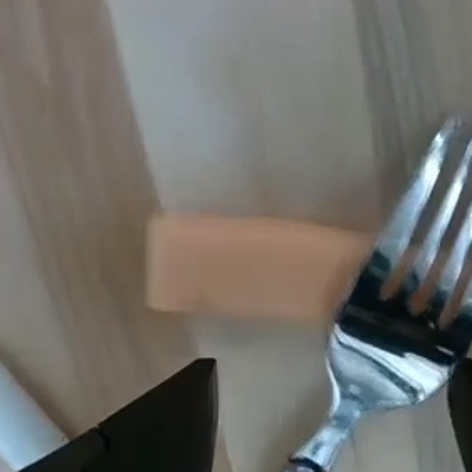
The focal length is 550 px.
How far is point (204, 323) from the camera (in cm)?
11.7
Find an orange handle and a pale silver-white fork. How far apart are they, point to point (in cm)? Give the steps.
Orange handle: at (254, 267), depth: about 9.7 cm
Pale silver-white fork: at (410, 316), depth: about 9.5 cm
Difference in the image plane: about 2.9 cm
Depth difference = 9.7 - 9.5 = 0.2 cm
Straight-line distance = sqrt(difference in the image plane^2 + depth difference^2) = sqrt(2.9^2 + 0.2^2) = 2.9 cm
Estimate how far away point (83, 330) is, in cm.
12.0
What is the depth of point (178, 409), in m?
0.08
